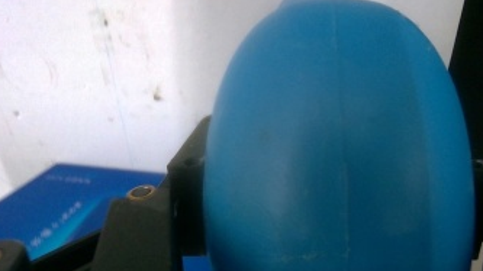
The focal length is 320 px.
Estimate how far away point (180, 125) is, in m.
0.306
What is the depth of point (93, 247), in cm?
7.1
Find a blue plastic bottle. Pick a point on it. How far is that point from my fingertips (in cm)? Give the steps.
Where the fingertips would meet: pixel (314, 144), depth ≈ 11.4 cm
Blue plastic bottle: pixel (340, 184), depth ≈ 6.2 cm
Forward = object depth − fingertip depth = 6.2 − 11.4 = -5.2 cm
Right of the fingertips ≈ 0.1 cm
Down from the fingertips ≈ 0.5 cm
Straight-line distance = √(forward² + right² + down²) = √((-5.2)² + 0.1² + 0.5²) = 5.2 cm
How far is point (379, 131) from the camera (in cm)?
6.3
